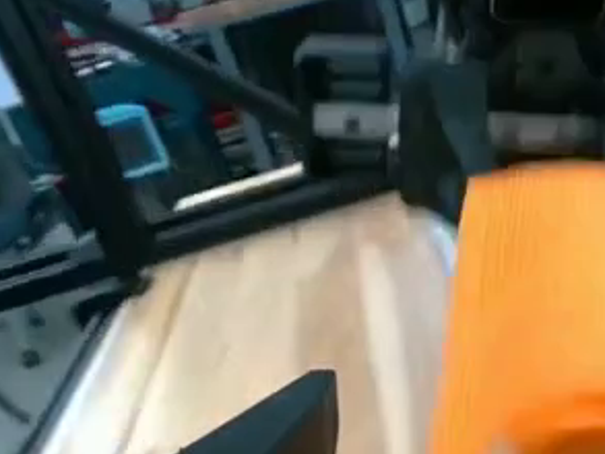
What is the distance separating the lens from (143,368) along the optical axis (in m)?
0.43

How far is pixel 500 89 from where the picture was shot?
0.24 meters

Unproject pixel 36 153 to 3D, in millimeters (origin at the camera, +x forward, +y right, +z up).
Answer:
(2414, -835, 227)

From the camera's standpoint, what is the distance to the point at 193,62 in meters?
0.54

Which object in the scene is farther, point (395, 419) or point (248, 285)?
point (248, 285)

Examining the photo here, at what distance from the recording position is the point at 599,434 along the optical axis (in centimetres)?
10.7

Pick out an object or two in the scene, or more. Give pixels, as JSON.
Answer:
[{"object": "roll", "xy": [585, 360]}]

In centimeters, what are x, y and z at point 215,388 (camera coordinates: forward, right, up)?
(37.2, -4.5, -8.8)

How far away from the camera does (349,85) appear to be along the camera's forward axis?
0.865ft

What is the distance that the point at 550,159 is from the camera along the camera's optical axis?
24.4 centimetres

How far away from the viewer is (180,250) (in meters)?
0.59

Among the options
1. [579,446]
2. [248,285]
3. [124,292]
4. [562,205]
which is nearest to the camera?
[579,446]

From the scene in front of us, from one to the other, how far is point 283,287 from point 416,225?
10.5cm

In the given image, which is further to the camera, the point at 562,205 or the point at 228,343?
the point at 228,343

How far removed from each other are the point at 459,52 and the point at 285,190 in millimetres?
371

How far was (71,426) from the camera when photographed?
0.39 metres

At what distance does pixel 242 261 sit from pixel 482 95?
0.34m

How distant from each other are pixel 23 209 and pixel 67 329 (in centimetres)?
220.6
